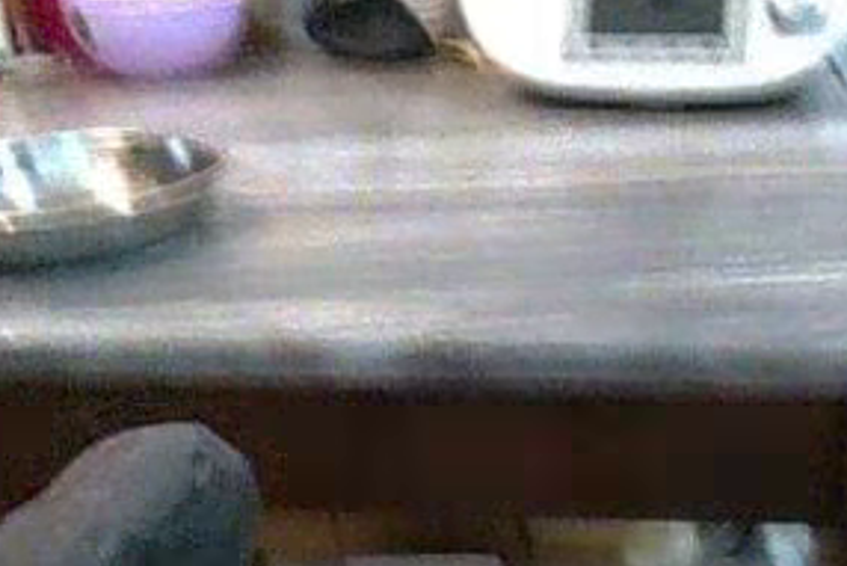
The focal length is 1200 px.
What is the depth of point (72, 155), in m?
0.610
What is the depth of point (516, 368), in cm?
44.5
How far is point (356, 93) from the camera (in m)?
0.873
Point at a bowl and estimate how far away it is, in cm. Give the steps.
Location: (173, 25)
Edges: (69, 26), (244, 26)
Apparent span = 244 - 69 = 175 px
Actual span: about 12.9 cm
Depth = focal length * actual span / apparent span = 1200 * 12.9 / 175 = 88.5 cm
